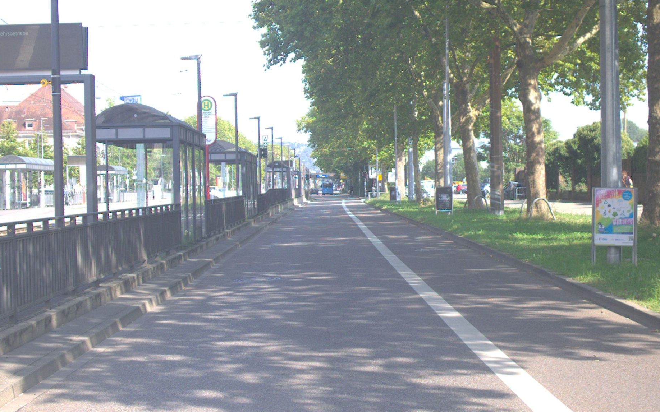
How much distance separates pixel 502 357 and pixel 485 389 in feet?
5.46

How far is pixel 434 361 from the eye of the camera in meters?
10.4

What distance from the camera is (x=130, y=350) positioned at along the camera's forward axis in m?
11.6

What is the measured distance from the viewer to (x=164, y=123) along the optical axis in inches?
985

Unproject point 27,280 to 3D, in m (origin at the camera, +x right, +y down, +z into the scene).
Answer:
(-2.89, 0.71, 11.78)

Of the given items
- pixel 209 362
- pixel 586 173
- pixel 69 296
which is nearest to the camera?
pixel 209 362

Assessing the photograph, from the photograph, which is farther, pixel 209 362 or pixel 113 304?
pixel 113 304

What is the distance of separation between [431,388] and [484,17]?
36.1 meters

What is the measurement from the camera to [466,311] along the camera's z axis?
1426cm

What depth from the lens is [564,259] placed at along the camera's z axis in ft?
63.3

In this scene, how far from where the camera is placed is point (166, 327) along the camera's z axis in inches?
535

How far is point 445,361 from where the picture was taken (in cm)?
1051

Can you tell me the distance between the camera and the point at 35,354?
10.6m

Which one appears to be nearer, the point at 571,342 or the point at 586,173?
the point at 571,342

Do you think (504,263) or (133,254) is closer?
(133,254)

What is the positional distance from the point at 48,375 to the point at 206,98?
24795mm

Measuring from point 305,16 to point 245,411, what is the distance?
95.4ft

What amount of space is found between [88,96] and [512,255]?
10392mm

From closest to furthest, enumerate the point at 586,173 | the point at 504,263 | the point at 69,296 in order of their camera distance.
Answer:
the point at 69,296, the point at 504,263, the point at 586,173

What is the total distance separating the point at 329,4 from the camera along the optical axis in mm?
36426

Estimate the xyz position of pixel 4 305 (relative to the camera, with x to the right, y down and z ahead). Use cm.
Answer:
(-289, 88, 1093)

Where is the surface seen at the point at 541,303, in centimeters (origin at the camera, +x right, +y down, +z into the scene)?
(256, 117, 1484)

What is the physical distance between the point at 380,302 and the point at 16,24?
6037mm
